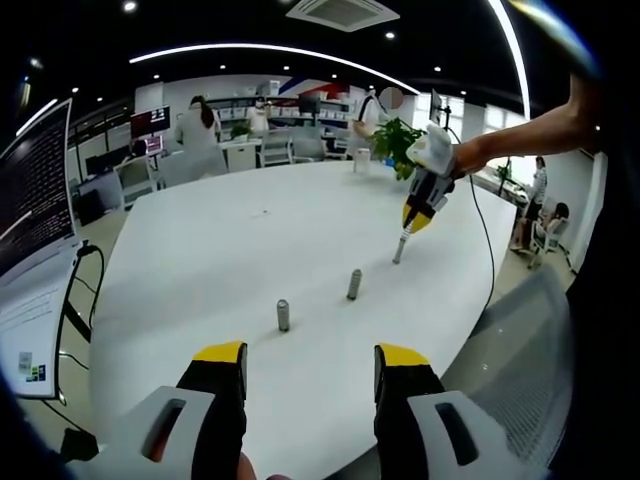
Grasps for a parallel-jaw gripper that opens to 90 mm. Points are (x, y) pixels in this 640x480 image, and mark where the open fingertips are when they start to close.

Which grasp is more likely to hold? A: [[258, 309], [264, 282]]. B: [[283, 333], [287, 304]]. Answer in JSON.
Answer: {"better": "B", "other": "misses"}

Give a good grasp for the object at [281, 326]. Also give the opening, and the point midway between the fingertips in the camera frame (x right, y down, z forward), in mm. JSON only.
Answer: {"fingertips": [[270, 311], [296, 326]], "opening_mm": 44, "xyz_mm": [-42, 93, 271]}

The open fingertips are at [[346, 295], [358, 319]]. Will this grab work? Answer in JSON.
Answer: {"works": false, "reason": "misses"}

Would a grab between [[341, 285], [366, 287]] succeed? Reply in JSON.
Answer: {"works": true}

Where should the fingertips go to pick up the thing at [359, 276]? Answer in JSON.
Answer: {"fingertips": [[336, 280], [372, 291]]}

